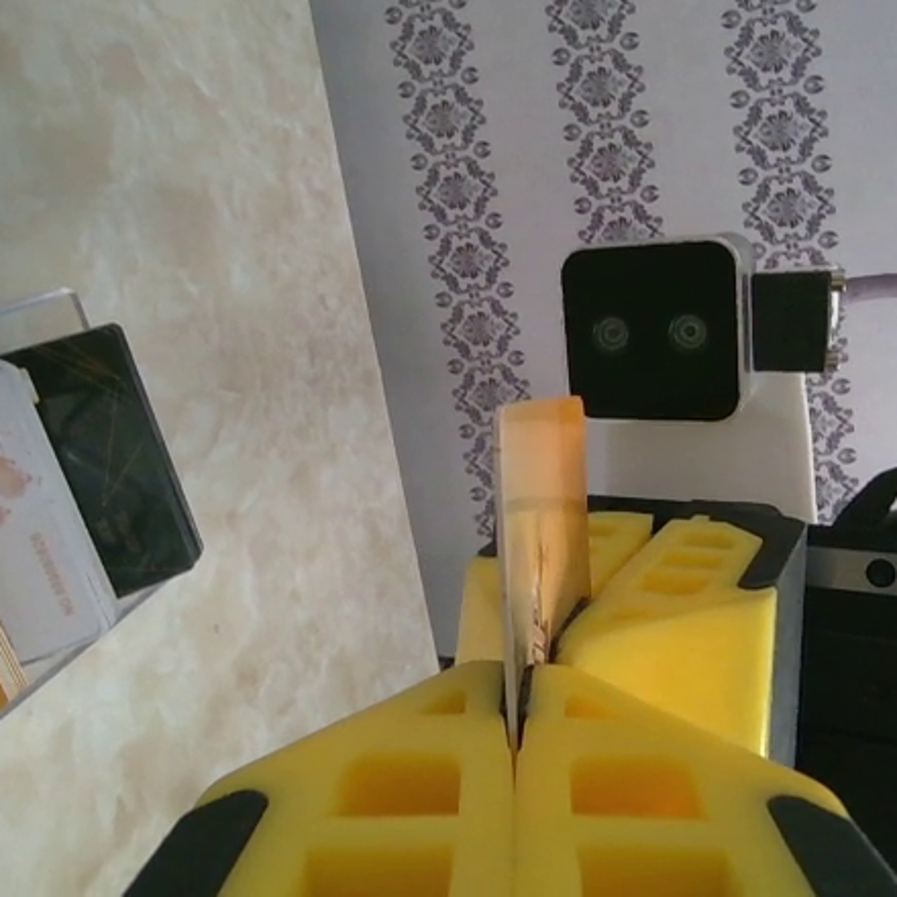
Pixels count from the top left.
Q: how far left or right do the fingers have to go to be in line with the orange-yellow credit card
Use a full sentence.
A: The left-right offset of the orange-yellow credit card with respect to the end effector is 0.3 centimetres right.
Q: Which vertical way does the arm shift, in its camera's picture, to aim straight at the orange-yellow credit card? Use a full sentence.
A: Judging by the wrist camera, the tool tip reaches alignment with the orange-yellow credit card by moving up.
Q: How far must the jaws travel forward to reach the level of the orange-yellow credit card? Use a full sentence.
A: Measured along the approach axis, the fingertips are short of the orange-yellow credit card by 1.5 centimetres.
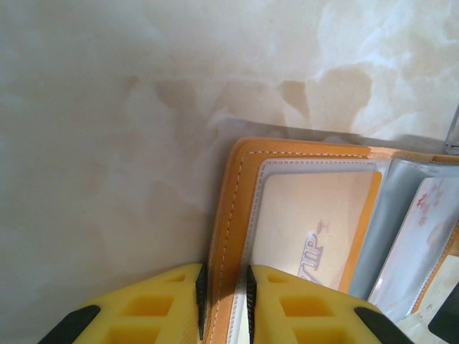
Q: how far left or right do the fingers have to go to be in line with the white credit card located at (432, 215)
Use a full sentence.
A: The left-right offset of the white credit card located at (432, 215) with respect to the end effector is 9.4 centimetres right.
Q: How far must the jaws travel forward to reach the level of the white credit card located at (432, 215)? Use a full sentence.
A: Measured along the approach axis, the fingertips are short of the white credit card located at (432, 215) by 3.8 centimetres.
